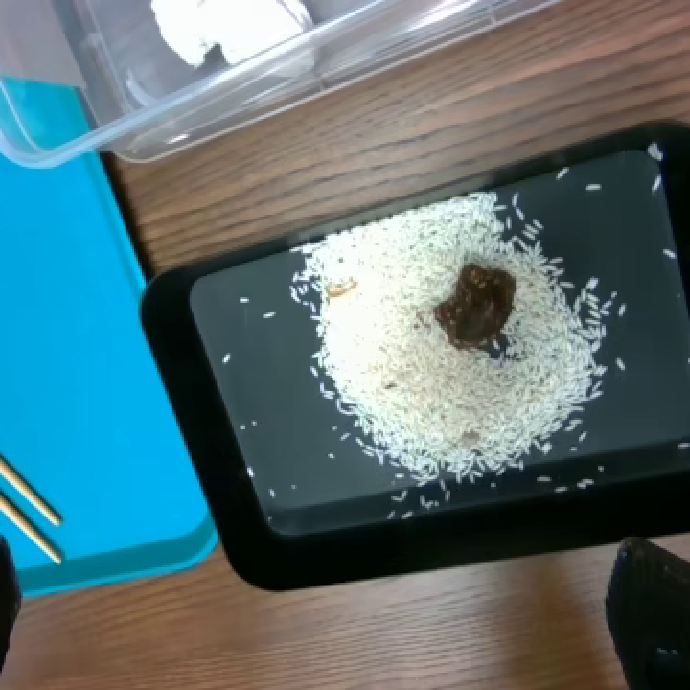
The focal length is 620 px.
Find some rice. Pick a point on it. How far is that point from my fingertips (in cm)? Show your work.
Where the fingertips would meet: at (307, 571), depth ≈ 9.5 cm
Rice: at (453, 405), depth ≈ 33.3 cm
Forward = object depth - fingertip depth = 33.3 - 9.5 = 23.8 cm
Right of the fingertips ≈ 7.7 cm
Down from the fingertips ≈ -0.1 cm
Distance = √(forward² + right² + down²) = √(23.8² + 7.7² + (-0.1)²) = 25.0 cm
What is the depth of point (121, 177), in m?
0.344
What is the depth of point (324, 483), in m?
0.363
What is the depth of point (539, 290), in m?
0.309
